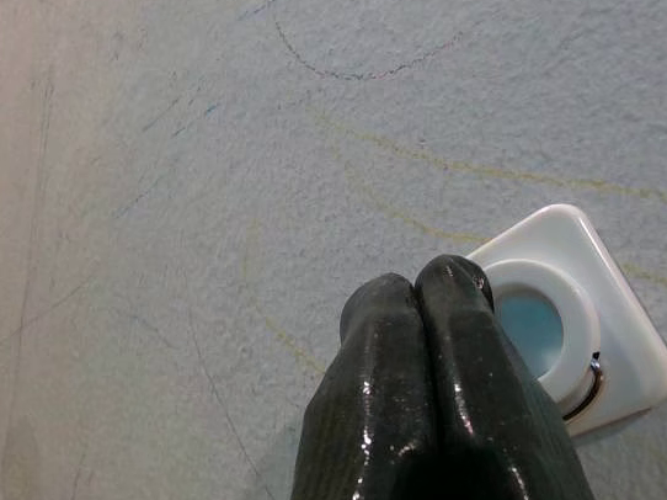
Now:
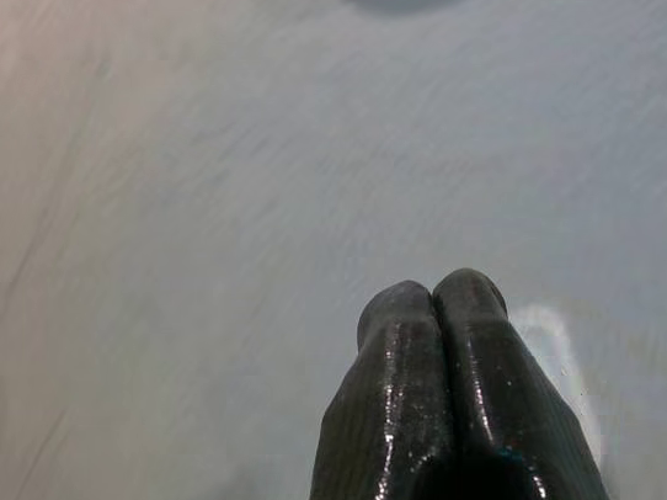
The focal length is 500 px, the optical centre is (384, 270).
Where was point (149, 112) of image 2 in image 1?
[99, 113]
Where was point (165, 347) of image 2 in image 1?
[160, 356]
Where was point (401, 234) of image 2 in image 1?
[370, 159]
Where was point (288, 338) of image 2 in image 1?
[274, 314]
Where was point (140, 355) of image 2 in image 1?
[140, 370]
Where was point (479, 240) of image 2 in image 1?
[460, 137]
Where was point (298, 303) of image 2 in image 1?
[277, 272]
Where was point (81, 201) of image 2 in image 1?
[59, 225]
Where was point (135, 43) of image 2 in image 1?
[73, 46]
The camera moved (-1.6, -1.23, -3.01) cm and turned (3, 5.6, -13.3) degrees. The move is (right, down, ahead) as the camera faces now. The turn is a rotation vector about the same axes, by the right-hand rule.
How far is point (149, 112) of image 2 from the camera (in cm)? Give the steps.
Match in image 1: (99, 113)
Lens distortion: small
With the camera's turn undone = (99, 113) rotated by (-3, -5.6, 13.3) degrees = (81, 64)
Parallax in x = 81 - 149 = -68 px
Pixels from centre = 81 - 384 = -303 px
Depth = (focal length × move right - pixels from centre × move ahead) / parallax = (500 × (-1.6) - (-303) × (-3.01)) / (-68) = (-800 - 912.03) / (-68) = -1712.03 / (-68) = 25.2 cm
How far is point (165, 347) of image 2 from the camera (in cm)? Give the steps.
Match in image 1: (160, 356)
Lens distortion: small
With the camera's turn undone = (160, 356) rotated by (-3, -5.6, 13.3) degrees = (79, 325)
Parallax in x = 79 - 165 = -86 px
Pixels from centre = 79 - 384 = -305 px
Depth = (focal length × move right - pixels from centre × move ahead) / parallax = (500 × (-1.6) - (-305) × (-3.01)) / (-86) = (-800 - 918.05) / (-86) = -1718.05 / (-86) = 20.0 cm
